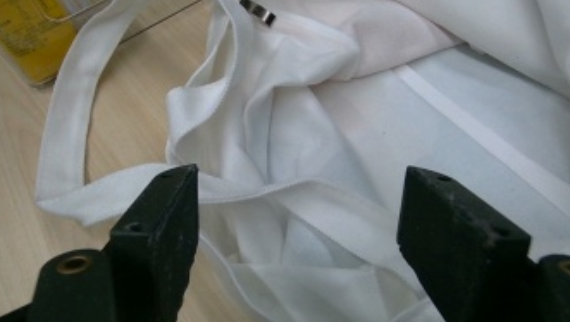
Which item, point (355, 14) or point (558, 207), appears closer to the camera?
point (558, 207)

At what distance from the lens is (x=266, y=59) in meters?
0.230

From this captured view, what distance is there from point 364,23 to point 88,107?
180 millimetres

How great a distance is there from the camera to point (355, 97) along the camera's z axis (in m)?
0.236

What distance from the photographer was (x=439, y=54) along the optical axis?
0.253m

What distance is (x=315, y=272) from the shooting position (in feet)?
0.507

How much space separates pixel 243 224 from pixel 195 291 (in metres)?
0.045

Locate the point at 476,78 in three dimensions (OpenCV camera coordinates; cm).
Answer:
(12.0, -5.2, 24.2)

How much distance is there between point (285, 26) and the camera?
0.240 m

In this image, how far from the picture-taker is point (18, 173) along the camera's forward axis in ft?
0.701

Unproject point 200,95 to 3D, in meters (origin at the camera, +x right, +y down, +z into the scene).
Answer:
(-0.041, -0.031, 0.178)

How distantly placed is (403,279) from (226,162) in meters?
0.094

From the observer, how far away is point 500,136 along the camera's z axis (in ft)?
0.722

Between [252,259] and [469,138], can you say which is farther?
[469,138]

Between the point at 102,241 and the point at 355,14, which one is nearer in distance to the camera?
the point at 102,241

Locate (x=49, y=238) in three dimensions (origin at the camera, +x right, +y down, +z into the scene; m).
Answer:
(-0.127, 0.042, 0.193)

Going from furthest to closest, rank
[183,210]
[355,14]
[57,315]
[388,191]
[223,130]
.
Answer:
[355,14] > [388,191] > [223,130] > [183,210] > [57,315]

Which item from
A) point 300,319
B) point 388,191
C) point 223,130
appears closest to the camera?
point 300,319

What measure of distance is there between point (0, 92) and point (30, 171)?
0.075 m

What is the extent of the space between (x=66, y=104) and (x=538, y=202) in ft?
0.897

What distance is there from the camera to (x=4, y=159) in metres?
0.219

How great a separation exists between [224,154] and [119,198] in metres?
0.053

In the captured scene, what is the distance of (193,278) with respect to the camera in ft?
0.605
